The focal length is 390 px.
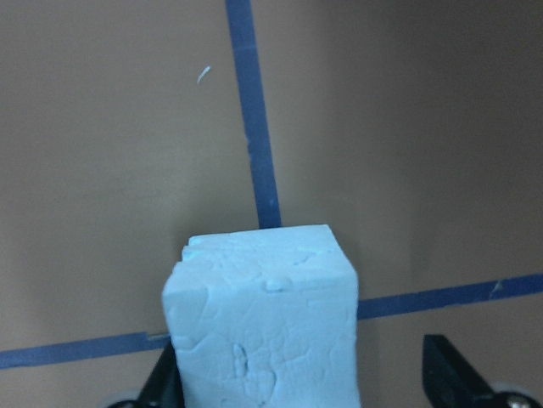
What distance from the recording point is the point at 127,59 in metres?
0.158

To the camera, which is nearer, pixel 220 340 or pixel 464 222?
pixel 220 340

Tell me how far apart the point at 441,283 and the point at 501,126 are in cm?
7.5

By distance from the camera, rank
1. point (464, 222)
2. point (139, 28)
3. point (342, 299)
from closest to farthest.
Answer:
1. point (342, 299)
2. point (139, 28)
3. point (464, 222)

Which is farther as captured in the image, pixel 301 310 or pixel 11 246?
pixel 11 246

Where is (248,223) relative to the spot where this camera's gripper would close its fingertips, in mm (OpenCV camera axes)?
(-24, -49, 15)

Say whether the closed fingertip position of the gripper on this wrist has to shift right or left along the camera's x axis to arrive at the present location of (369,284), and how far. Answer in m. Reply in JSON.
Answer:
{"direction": "right", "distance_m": 0.032}

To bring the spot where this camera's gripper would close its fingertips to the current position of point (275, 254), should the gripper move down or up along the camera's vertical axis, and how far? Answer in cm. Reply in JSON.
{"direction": "up", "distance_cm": 4.0}

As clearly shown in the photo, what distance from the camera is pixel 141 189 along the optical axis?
17.0 centimetres

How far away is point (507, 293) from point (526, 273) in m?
0.013

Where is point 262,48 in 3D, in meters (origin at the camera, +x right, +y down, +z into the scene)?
(-0.004, -0.063, 0.158)

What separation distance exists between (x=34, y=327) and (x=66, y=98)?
107mm

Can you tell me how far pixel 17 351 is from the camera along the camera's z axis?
7.36 inches

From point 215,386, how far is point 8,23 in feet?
0.517

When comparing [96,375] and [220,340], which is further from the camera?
[96,375]

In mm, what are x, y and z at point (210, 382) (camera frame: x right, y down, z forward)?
(-20, 57, 126)

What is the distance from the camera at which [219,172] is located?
0.169 m

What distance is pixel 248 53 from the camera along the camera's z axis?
0.520ft

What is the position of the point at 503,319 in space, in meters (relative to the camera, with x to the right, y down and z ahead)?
(0.111, 0.055, 0.190)

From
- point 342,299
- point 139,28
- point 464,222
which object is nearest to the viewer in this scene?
point 342,299

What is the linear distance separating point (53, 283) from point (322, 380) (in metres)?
0.129

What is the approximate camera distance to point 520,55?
0.161 meters

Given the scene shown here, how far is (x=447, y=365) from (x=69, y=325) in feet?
0.533

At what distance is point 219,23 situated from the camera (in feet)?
0.511

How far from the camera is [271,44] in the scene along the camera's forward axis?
15.8cm

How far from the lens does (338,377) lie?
12.6cm

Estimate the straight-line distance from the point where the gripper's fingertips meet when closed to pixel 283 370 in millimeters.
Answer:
36
